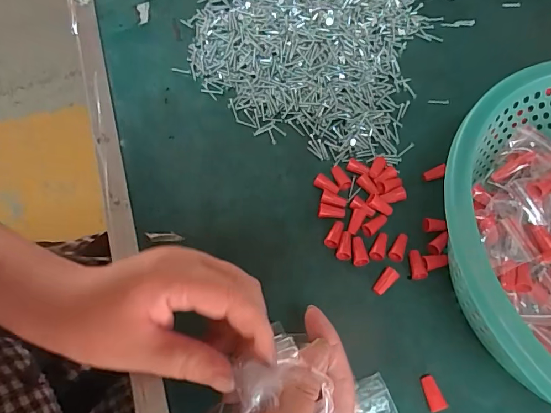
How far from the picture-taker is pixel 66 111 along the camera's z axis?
57.69 inches

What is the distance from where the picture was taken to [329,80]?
40.1 centimetres

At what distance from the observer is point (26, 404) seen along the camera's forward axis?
271 millimetres

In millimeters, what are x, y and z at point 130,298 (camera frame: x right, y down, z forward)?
(-75, 48, 220)

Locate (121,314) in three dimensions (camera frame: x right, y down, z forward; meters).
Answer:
(-0.079, 0.056, 0.220)

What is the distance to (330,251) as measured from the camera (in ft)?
1.093

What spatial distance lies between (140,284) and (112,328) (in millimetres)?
26

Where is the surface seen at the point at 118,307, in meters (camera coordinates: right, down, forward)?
(-0.081, 0.052, 0.221)

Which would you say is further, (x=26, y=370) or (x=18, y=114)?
(x=18, y=114)

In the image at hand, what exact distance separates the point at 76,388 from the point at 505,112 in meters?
0.394

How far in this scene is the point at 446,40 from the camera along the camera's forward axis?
45.5cm

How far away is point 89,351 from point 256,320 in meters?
0.088

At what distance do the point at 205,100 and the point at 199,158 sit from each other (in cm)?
6.7

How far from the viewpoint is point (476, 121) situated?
10.63 inches

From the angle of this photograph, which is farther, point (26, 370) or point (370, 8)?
point (370, 8)

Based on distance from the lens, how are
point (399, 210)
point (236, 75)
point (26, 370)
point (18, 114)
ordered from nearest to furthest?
point (26, 370)
point (399, 210)
point (236, 75)
point (18, 114)

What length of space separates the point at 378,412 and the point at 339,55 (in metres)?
0.320

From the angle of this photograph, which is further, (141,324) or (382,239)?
(382,239)

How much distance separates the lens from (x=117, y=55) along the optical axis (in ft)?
1.452

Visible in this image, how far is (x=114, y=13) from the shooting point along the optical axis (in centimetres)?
47.7

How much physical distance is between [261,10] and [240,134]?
137mm

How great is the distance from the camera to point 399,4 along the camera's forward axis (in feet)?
1.526

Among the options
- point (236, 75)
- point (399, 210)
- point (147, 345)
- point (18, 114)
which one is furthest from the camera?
point (18, 114)
